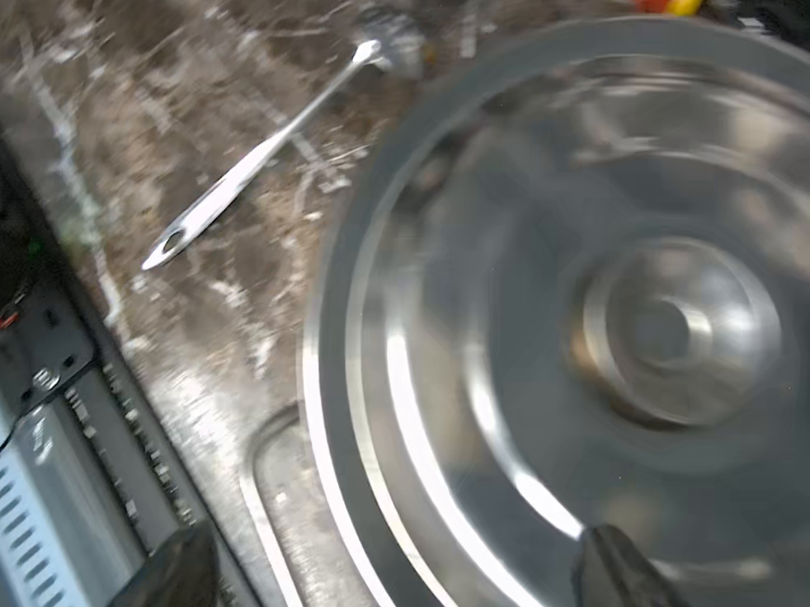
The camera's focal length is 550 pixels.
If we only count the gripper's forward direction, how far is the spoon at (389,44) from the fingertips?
The spoon at (389,44) is 14.5 inches ahead.
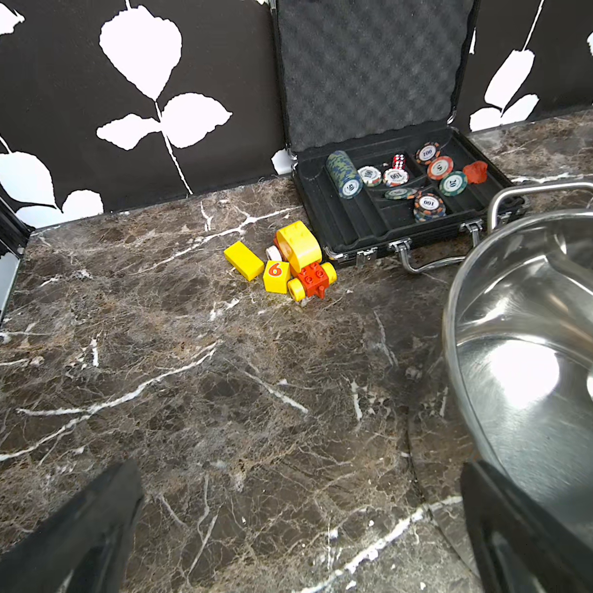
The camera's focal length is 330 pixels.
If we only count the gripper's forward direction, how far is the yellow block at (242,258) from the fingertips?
The yellow block at (242,258) is 14.6 inches ahead.
